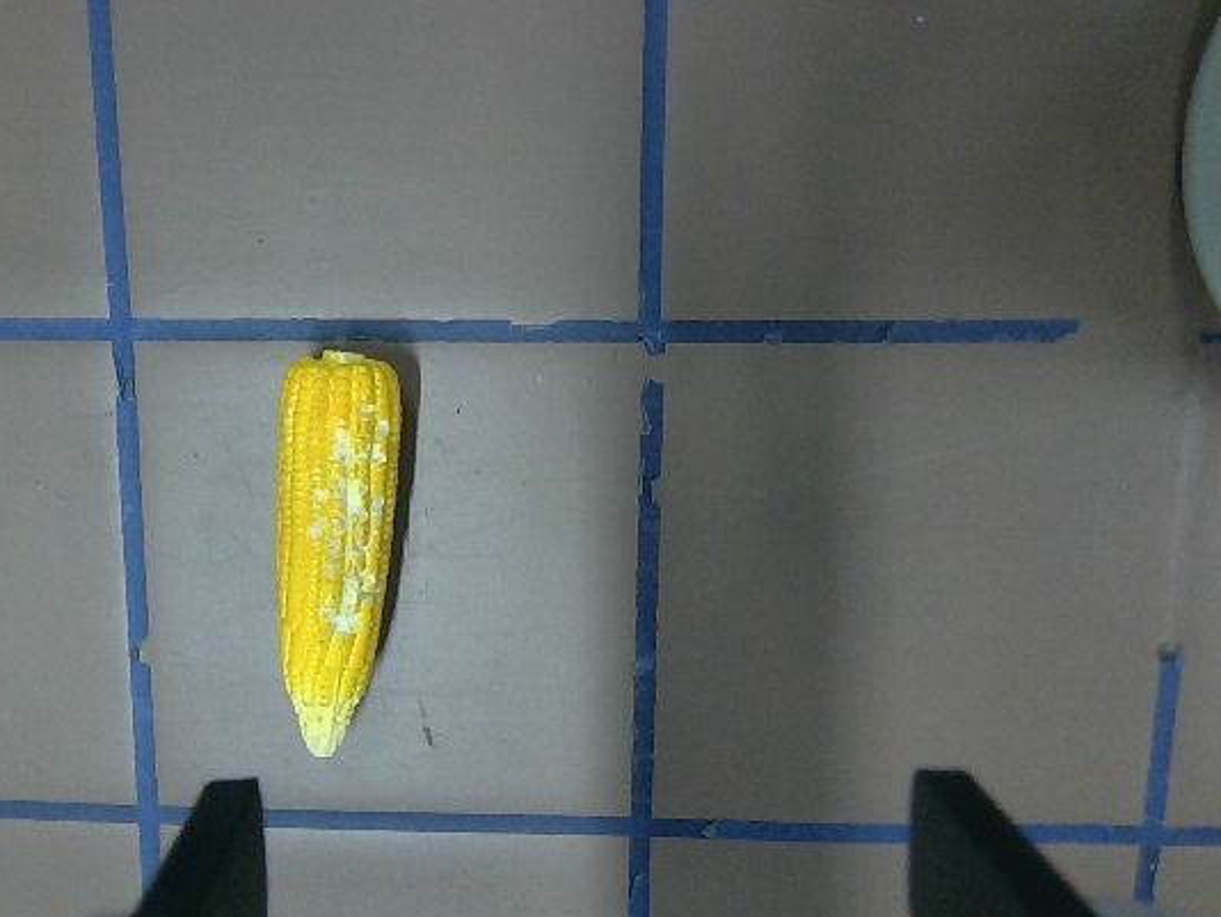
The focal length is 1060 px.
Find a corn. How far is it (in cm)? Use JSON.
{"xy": [339, 399], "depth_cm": 44.0}
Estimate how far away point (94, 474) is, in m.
0.49
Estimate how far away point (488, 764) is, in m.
0.51
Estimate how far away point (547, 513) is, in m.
0.49
